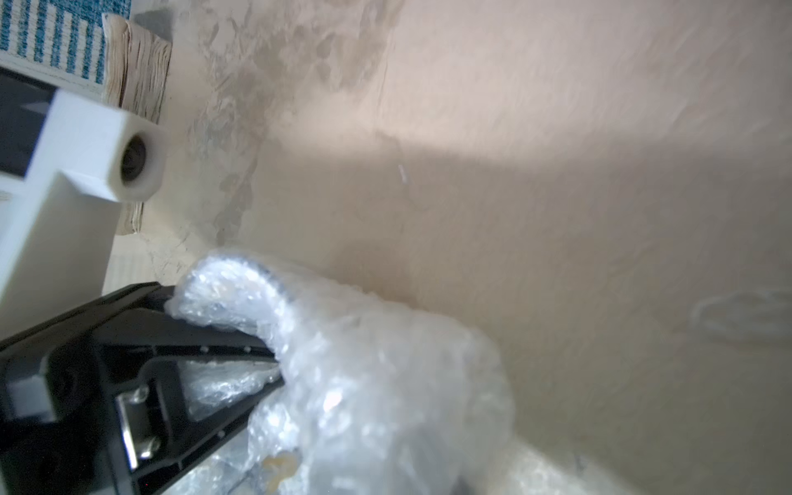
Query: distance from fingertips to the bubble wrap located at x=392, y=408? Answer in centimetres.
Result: Around 3.5 centimetres.
